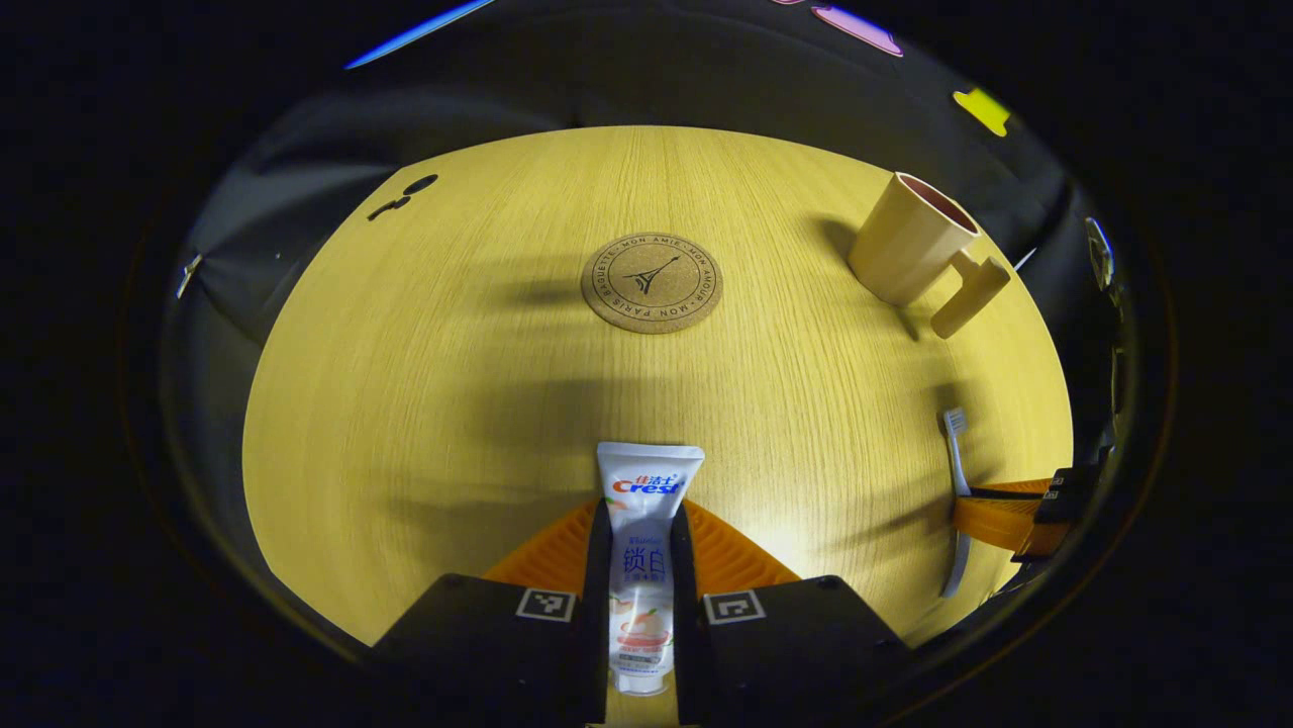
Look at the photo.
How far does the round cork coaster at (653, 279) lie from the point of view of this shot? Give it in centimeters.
Around 20.0 cm.
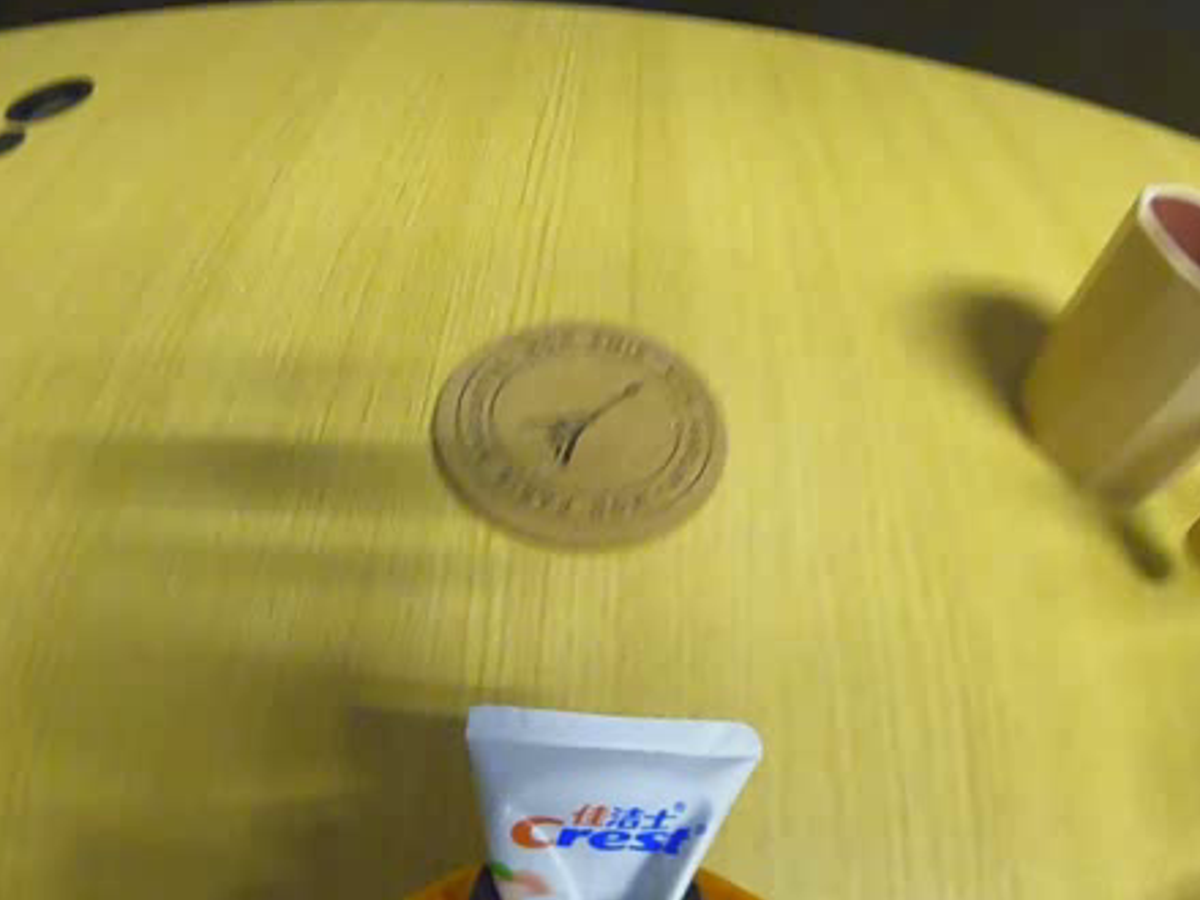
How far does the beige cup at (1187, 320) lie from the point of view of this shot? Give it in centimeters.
Around 19.8 cm.
